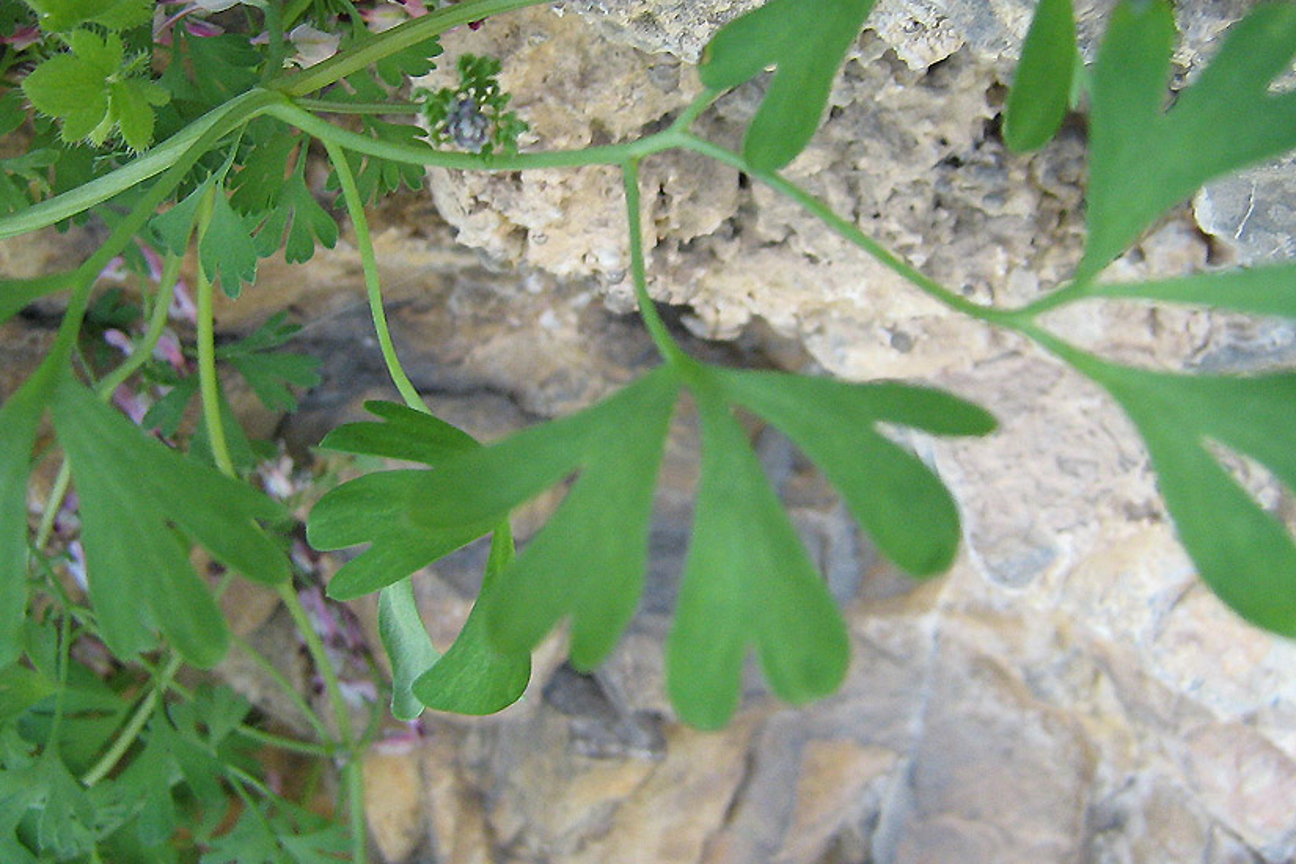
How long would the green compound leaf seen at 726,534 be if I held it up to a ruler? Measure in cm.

4.1 cm

